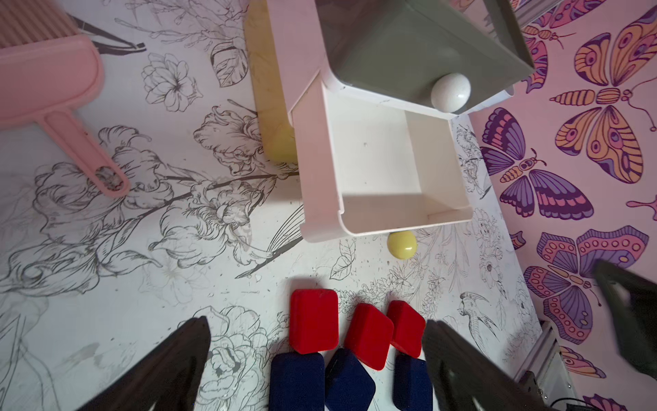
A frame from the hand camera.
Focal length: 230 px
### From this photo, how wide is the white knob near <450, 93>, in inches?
1.1 in

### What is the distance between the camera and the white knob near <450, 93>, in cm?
18.7 cm

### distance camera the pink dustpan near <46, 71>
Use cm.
19.2 cm

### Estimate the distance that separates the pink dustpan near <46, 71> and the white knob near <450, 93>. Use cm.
33.6 cm

